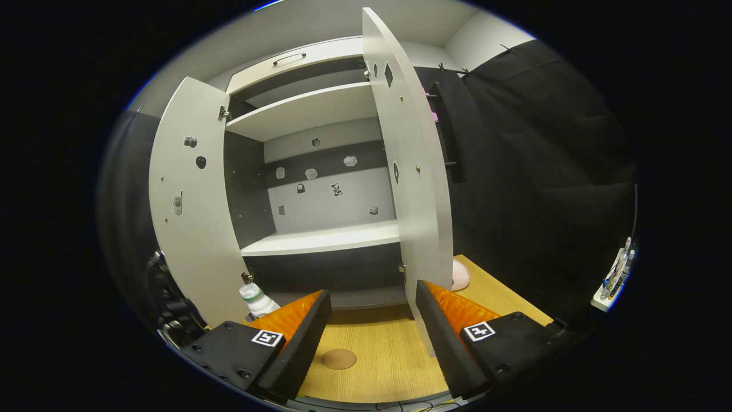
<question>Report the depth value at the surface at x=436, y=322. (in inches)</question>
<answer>3.2</answer>
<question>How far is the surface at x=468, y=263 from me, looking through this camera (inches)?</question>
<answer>32.4</answer>
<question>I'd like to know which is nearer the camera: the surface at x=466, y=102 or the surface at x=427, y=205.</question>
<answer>surface at x=427, y=205</answer>
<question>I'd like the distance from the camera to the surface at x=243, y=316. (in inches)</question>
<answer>14.2</answer>
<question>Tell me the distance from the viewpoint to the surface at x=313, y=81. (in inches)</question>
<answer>18.6</answer>
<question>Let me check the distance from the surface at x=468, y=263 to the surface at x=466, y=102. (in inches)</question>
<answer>41.2</answer>
